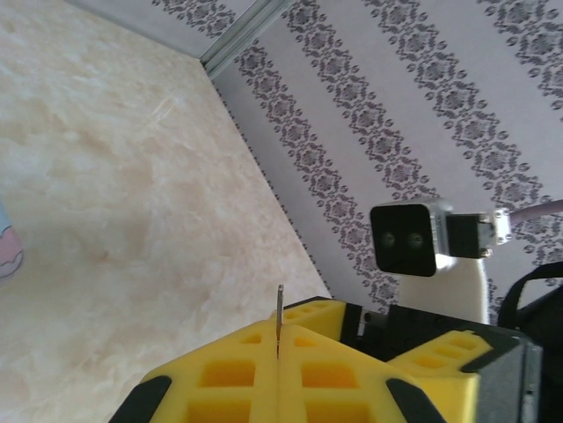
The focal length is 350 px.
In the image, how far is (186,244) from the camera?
1.288 feet

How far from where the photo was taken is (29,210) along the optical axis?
0.885 feet

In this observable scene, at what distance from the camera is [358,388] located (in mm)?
63

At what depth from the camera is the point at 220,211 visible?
479 mm

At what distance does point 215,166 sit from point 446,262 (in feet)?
1.337

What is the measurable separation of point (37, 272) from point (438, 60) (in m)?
0.630

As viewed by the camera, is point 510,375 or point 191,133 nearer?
point 510,375

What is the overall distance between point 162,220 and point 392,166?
428 millimetres

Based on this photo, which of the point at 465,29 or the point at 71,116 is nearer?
the point at 71,116

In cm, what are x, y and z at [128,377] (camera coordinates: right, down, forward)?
(-11.4, 12.6, 26.6)

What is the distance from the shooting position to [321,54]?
0.661 metres

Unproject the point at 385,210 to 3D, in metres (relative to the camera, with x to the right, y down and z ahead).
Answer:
(0.064, -0.002, 0.200)

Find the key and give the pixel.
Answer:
(280, 320)

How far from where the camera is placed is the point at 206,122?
579 mm

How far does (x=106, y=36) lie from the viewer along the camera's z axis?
0.475 metres

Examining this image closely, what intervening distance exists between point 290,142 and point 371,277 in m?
0.311

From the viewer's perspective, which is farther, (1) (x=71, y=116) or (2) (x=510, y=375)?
(1) (x=71, y=116)

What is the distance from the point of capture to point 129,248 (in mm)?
327
